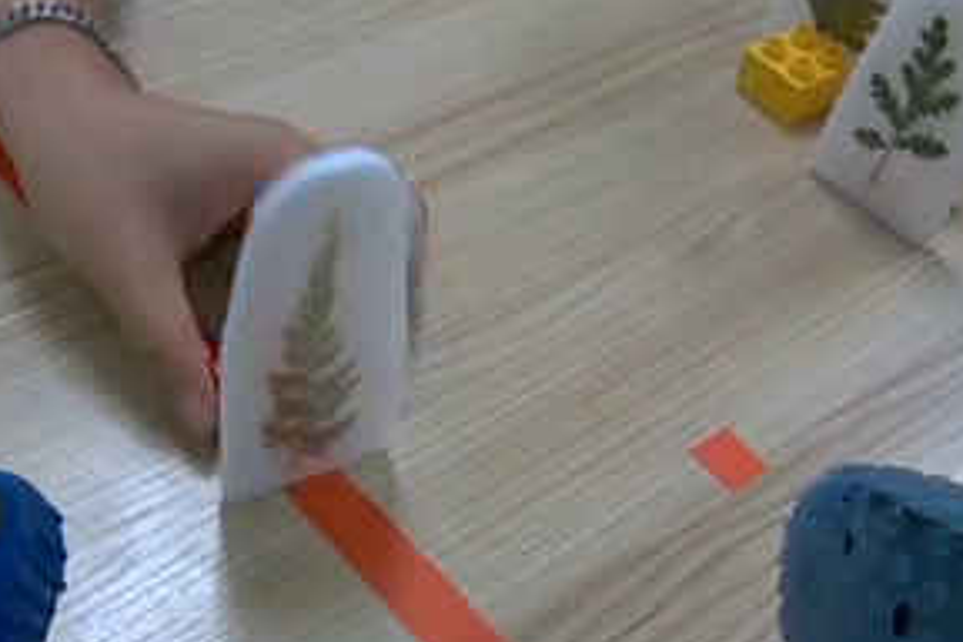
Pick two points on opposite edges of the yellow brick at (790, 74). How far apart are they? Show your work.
Physical size ≈ 4.0 cm
Endpoints: (770, 115), (812, 31)
Apparent size = √((812 - 770)² + (115 - 31)²) = 94 px
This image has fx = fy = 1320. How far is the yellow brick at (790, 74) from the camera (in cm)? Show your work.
Depth = focal length · physical size / apparent size = 1320 · 4.0 / 94 = 56.2 cm
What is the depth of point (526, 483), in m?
0.404
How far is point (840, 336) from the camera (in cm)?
45.9
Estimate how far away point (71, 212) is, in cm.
39.7
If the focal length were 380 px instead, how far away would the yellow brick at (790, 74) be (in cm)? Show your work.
Depth = focal length · physical size / apparent size = 380 · 4.0 / 94 = 16.2 cm
